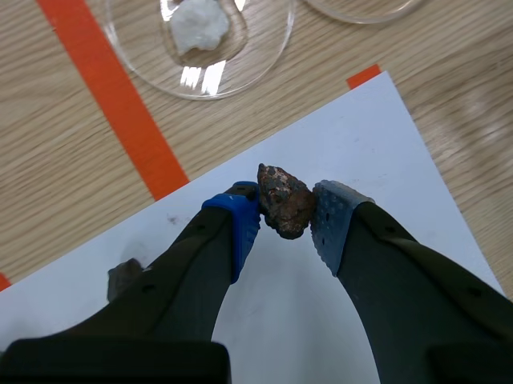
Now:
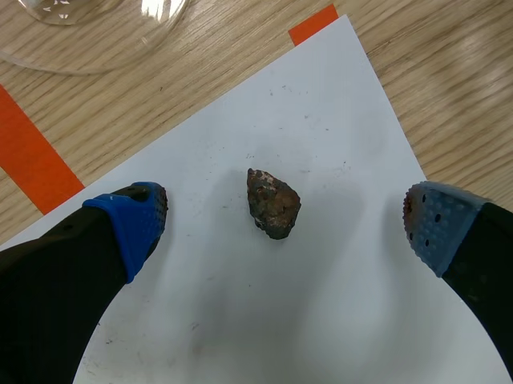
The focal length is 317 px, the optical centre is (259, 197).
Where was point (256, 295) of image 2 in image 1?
[313, 282]
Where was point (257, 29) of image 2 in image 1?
[325, 77]
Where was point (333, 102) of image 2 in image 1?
[377, 130]
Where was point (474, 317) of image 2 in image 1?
hidden
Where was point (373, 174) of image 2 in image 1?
[408, 185]
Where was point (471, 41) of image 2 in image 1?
[475, 93]
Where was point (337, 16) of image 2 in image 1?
[380, 71]
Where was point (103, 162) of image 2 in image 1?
[206, 164]
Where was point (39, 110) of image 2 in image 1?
[167, 123]
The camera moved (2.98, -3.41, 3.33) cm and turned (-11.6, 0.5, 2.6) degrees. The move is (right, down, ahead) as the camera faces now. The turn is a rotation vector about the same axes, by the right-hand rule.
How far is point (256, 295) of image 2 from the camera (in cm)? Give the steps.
Same point in image 1: (313, 282)
Lens distortion: small
With the camera's turn undone = (313, 282) rotated by (11.6, -0.5, -2.6) degrees = (311, 213)
Parallax in y = 213 − 295 = -82 px
Pixels from centre = 213 − 197 = 16 px
Depth = (focal length × move down − pixels from centre × move ahead) ÷ parallax = (317 × (-3.41) − 16 × 3.33) ÷ (-82) = (-1080.97 − 53.28) ÷ (-82) = -1134.25 ÷ (-82) = 13.8 cm
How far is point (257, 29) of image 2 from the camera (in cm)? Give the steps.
Same point in image 1: (325, 77)
Lens distortion: small
With the camera's turn undone = (325, 77) rotated by (11.6, -0.5, -2.6) degrees = (321, -7)
Parallax in x = 321 − 257 = 64 px
Pixels from centre = 321 − 259 = 62 px
Depth = (focal length × move right − pixels from centre × move ahead) ÷ parallax = (317 × 2.98 − 62 × 3.33) ÷ 64 = (944.66 − 206.46) ÷ 64 = 738.2 ÷ 64 = 11.5 cm
